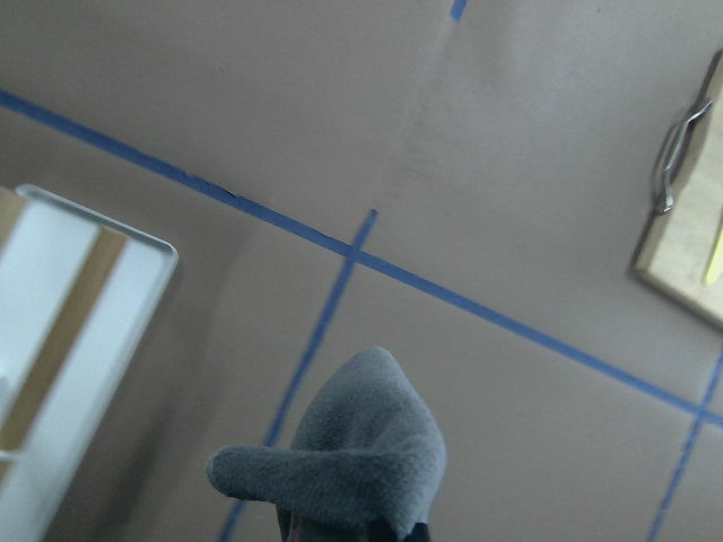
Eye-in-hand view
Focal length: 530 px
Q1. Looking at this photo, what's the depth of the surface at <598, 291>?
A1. 47.9 centimeters

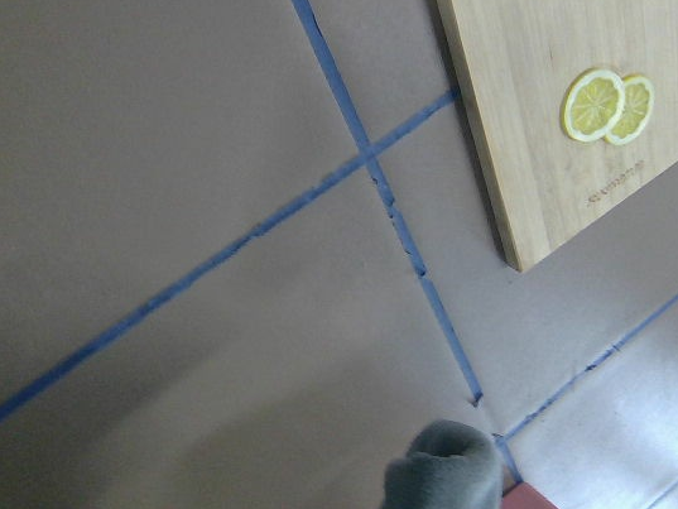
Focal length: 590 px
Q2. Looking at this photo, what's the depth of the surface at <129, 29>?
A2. 32.0 centimeters

